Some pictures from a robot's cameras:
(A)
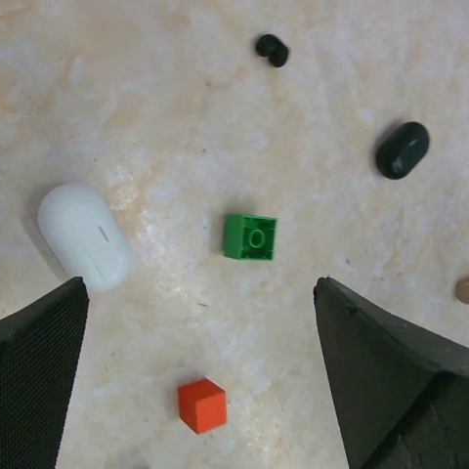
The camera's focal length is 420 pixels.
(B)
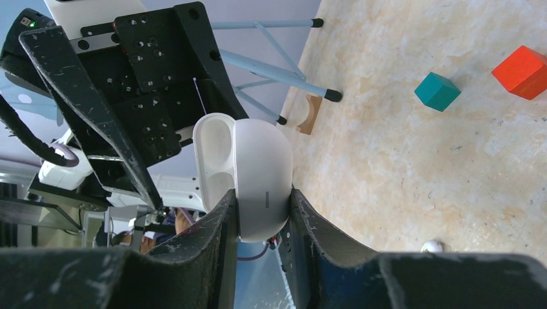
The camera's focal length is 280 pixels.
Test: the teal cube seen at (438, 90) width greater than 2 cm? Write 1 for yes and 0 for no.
1
